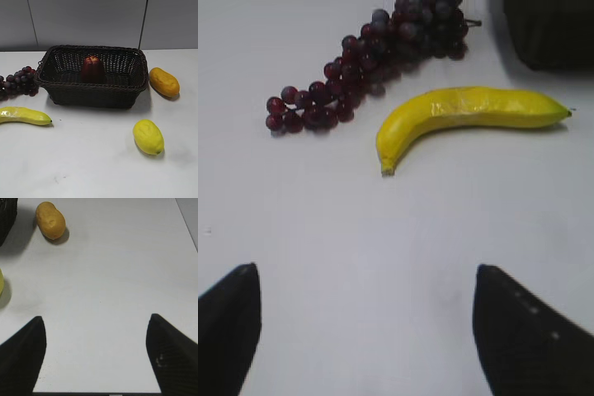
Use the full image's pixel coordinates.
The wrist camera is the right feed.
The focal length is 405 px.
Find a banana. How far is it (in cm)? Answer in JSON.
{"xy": [468, 115], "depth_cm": 37.1}
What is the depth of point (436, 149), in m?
0.382
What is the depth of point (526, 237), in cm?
32.9
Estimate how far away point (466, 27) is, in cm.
41.1
